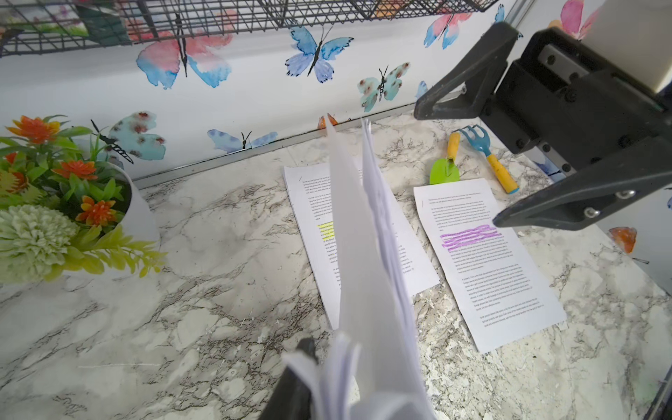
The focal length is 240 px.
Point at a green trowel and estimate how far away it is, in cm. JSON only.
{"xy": [444, 172], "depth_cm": 52.7}
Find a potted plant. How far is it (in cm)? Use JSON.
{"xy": [75, 216], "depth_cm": 24.1}
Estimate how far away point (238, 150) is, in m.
0.50
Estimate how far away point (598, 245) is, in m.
0.54
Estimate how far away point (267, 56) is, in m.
0.40
